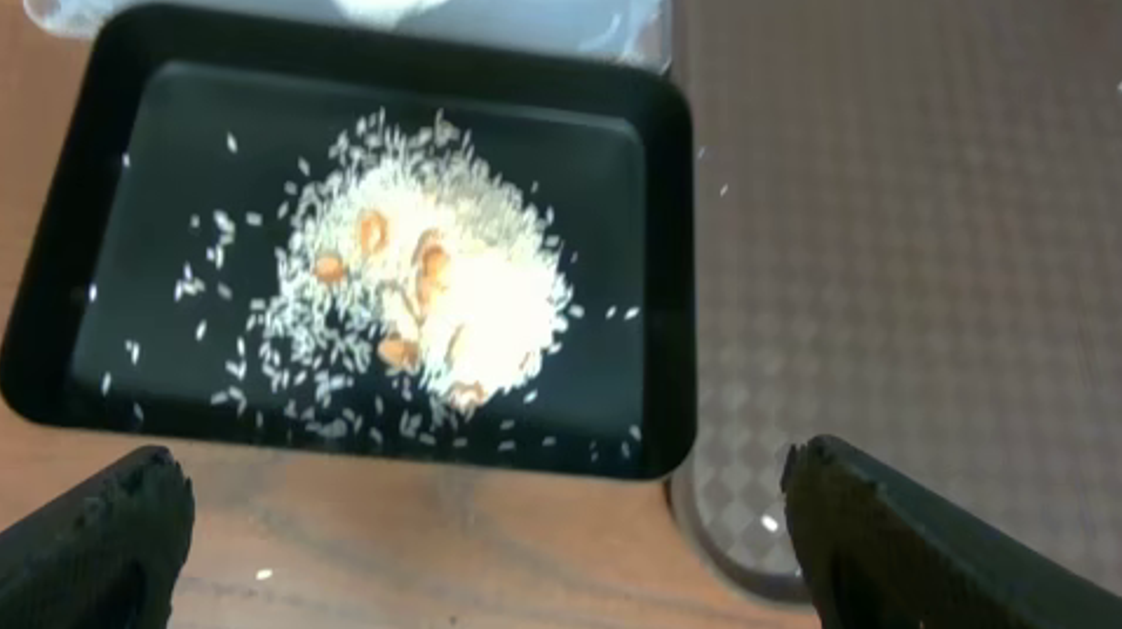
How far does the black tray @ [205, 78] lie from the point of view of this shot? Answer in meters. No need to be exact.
0.37 m
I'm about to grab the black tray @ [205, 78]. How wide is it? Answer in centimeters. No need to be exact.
19 cm
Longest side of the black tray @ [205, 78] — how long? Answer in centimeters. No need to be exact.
27 cm
